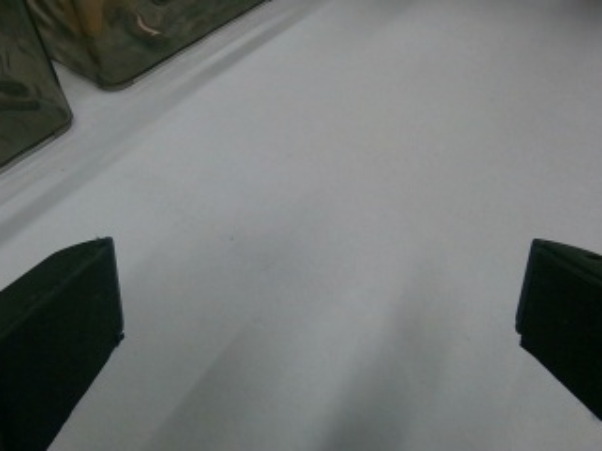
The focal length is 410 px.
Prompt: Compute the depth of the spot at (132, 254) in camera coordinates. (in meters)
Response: 0.148

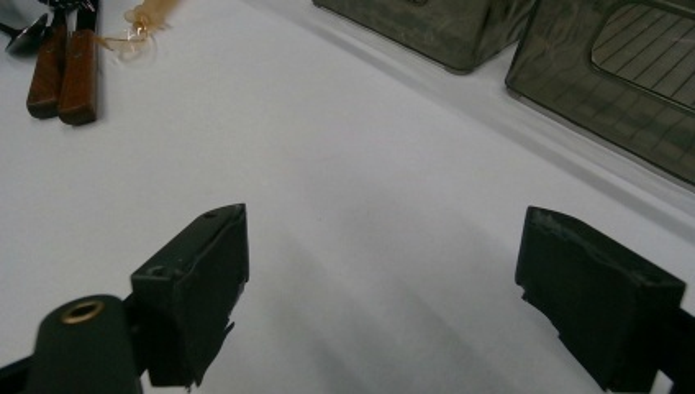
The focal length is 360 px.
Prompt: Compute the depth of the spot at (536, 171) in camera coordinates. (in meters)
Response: 0.163

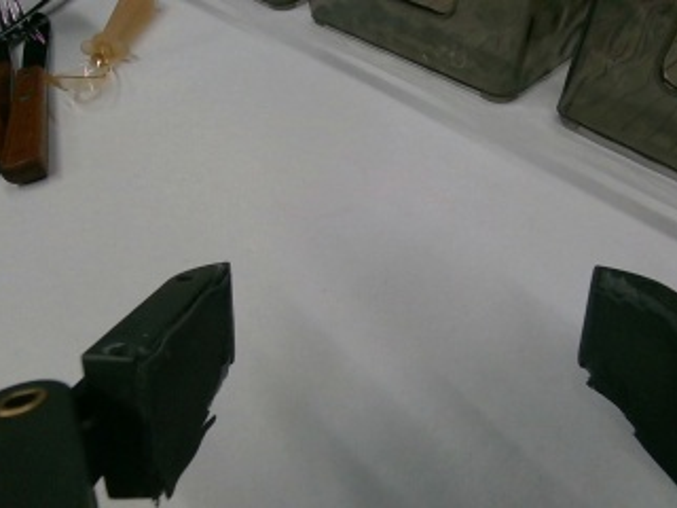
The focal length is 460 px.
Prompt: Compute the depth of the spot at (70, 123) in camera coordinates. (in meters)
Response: 0.238

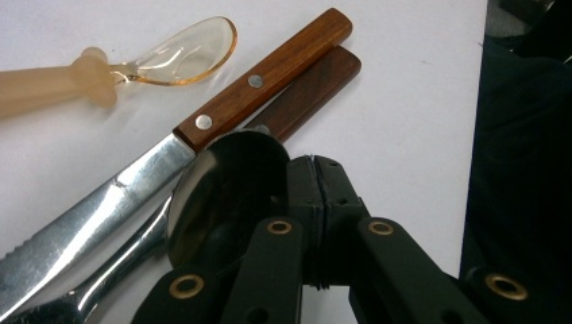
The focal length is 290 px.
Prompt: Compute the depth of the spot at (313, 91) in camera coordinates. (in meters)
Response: 0.124

